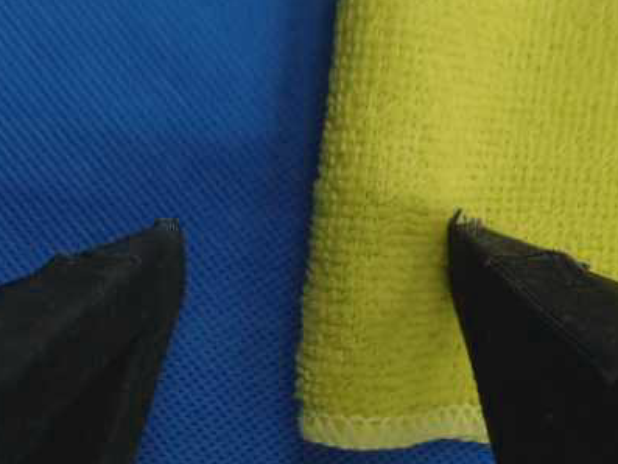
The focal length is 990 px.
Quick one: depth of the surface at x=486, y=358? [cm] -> 14.4 cm
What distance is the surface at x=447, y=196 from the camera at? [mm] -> 158 mm
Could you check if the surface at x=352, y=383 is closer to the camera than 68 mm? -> No
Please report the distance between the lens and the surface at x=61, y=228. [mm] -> 153 mm
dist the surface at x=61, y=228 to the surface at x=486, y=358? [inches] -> 2.7 in
